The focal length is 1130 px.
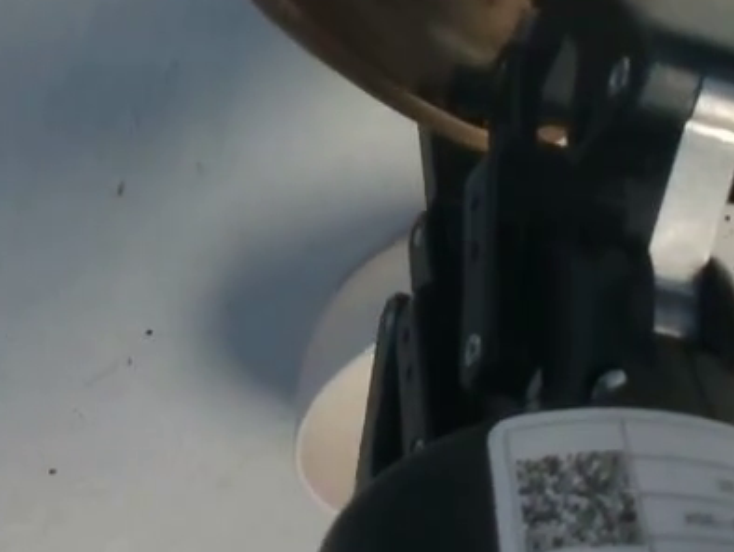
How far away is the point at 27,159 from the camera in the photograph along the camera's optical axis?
0.31m

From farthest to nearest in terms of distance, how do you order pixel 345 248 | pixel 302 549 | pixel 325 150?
pixel 302 549 > pixel 345 248 > pixel 325 150

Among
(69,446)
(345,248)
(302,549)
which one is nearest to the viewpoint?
(345,248)

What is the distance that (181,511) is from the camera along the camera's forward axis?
448 mm

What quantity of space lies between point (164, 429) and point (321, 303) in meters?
0.08

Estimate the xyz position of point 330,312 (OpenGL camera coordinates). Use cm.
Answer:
(-1.1, -1.1, -34.4)

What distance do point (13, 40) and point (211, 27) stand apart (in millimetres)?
49

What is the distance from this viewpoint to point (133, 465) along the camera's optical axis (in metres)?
0.42

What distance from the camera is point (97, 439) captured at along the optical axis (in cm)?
40.4

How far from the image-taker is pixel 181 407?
1.316 feet

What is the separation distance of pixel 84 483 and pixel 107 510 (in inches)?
0.82

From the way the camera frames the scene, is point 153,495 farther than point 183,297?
Yes

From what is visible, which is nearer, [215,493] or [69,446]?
[69,446]

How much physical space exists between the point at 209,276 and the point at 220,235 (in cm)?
1.8

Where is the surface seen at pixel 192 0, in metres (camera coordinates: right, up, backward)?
(-0.044, 0.069, -0.284)

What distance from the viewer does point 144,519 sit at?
0.45 metres

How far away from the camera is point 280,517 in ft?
1.52

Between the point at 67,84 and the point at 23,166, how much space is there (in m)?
0.03

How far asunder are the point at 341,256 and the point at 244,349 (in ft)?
0.17

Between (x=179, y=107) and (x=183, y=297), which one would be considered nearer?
(x=179, y=107)

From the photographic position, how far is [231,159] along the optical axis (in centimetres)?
32.3

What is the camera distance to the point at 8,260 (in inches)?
13.16

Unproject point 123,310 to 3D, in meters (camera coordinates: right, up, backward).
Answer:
(-0.077, -0.011, -0.359)
